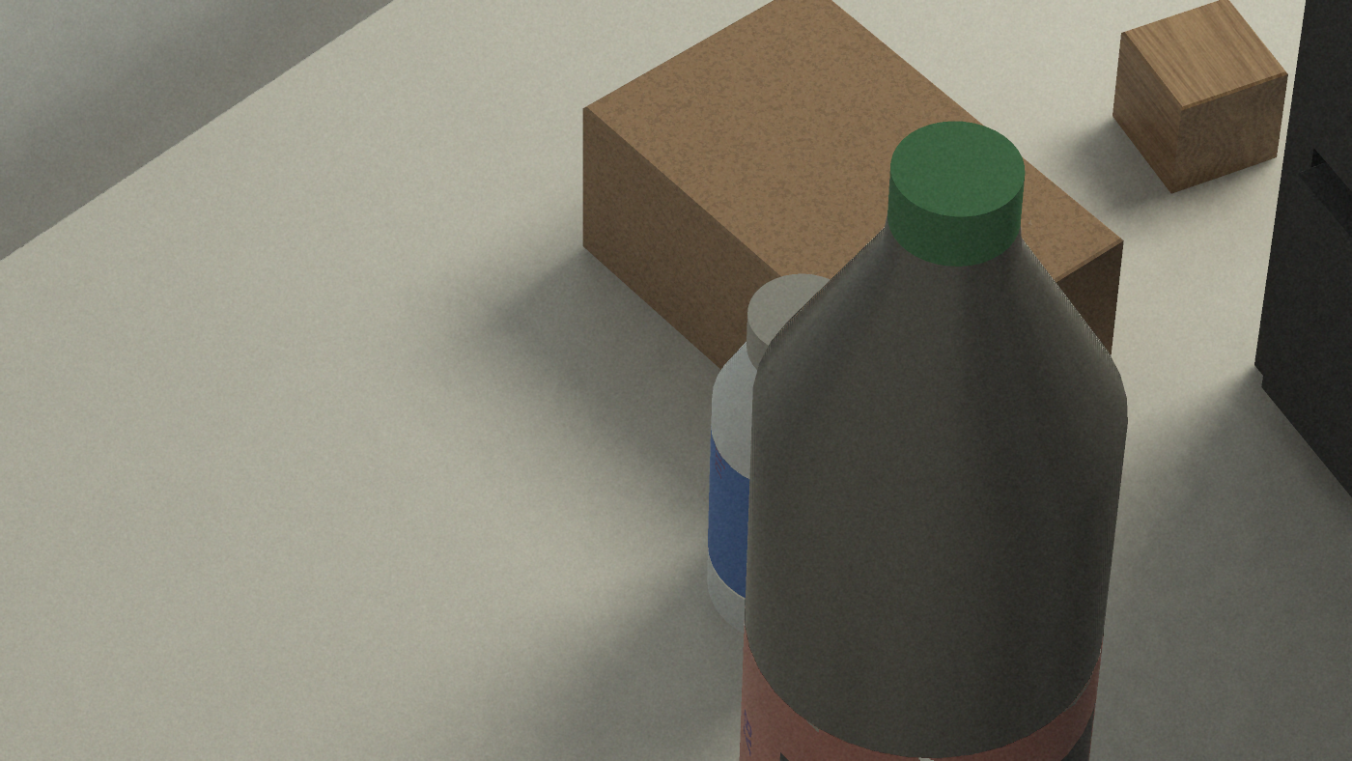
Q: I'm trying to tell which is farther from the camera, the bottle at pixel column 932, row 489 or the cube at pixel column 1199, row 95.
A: The cube lies farther out.
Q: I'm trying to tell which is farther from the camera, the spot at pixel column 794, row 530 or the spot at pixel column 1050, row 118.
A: The spot at pixel column 1050, row 118 lies farther out.
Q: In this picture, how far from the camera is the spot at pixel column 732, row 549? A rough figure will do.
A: Roughly 1.4 m.
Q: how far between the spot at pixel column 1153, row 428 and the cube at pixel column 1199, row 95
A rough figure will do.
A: Around 0.1 m.
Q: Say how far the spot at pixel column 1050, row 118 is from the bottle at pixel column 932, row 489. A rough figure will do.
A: It comes to 0.4 m.
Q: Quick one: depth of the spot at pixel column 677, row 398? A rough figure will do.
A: It's about 1.5 m away.
